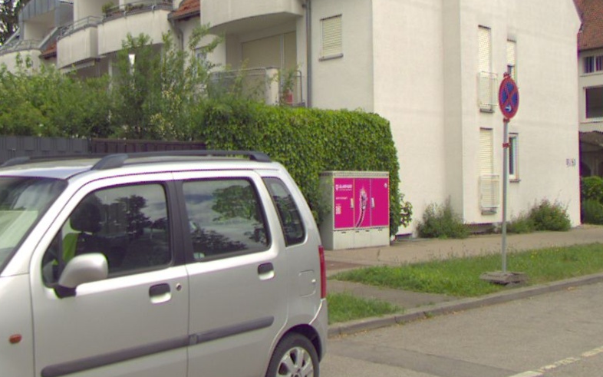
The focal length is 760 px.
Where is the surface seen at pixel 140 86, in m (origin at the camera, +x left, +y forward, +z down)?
(3.38, 15.68, -2.07)

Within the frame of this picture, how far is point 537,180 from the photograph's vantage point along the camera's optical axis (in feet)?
82.0

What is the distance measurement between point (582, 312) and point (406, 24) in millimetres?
11622

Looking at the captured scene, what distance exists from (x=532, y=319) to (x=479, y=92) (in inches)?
517

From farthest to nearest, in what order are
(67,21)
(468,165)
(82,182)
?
(67,21) > (468,165) > (82,182)

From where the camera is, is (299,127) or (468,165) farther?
(468,165)

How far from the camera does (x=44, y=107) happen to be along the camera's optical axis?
18.9 meters

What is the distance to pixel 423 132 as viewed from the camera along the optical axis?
67.0ft

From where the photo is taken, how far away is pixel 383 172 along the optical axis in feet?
57.1

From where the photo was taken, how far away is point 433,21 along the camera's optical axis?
20.8 metres

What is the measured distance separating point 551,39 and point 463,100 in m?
6.52

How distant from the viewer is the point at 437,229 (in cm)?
2016

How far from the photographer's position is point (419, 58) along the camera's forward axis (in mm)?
20270

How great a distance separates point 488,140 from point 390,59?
4185mm

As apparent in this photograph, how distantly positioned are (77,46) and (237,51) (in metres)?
6.64

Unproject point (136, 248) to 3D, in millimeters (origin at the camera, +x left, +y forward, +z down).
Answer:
(1026, 4655, 358)

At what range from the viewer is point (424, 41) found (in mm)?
20417

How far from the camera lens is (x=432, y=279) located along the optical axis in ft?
35.6

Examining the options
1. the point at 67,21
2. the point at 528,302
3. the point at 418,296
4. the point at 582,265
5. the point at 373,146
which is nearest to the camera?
the point at 418,296

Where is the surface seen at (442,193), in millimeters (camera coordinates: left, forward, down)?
(-3589, 21028, 102)

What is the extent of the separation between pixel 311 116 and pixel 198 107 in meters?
2.57

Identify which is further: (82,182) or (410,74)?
(410,74)
